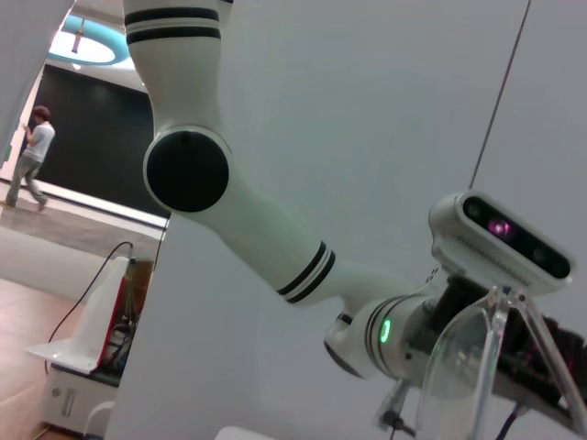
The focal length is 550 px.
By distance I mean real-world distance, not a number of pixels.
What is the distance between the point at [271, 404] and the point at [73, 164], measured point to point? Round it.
It's about 5.4m.

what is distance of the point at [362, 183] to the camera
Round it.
Looks like 0.7m.

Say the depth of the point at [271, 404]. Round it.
The depth is 0.8m.

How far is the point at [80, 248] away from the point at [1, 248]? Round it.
~0.7m

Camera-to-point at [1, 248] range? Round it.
It's roughly 5.0m from the lens.

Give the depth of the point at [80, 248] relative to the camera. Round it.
That's 5.4m.

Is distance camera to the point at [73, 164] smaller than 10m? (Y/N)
Y

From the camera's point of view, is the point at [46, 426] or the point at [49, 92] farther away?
The point at [49, 92] is farther.

